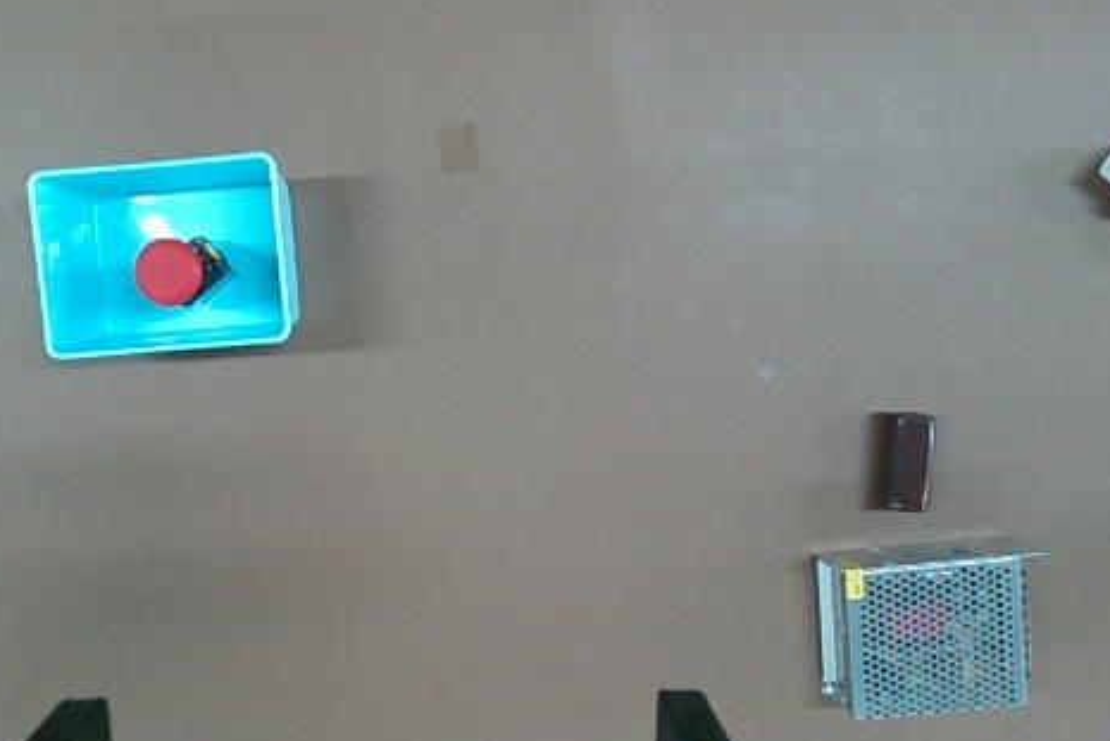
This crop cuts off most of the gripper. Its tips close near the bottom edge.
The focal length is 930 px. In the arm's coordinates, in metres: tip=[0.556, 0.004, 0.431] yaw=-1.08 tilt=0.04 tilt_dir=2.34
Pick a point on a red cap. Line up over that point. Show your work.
Red cap: at (167, 268)
Where the gripper would land: (457, 397)
Offset right in the image ≈ -0.158 m
Offset up in the image ≈ 0.087 m
Image right, in the arm's axes = (cos(yaw), sin(yaw)) = (cos(-1.08), sin(-1.08)) = (0.471, -0.882)
Image up, in the arm's axes = (-sin(yaw), cos(yaw)) = (0.882, 0.471)
Move = offset right × image right + offset up × image up = -0.158 × (0.471, -0.882) + 0.087 × (0.882, 0.471) = (0.002, 0.180) m
Goal = tip + move = (0.556, 0.004) + (0.002, 0.180) = (0.558, 0.184) m
Length of the move = √(0.002² + 0.180²) = 0.180 m
Already lined up (within 0.02 m)? 0.180 ≥ 0.02, so no
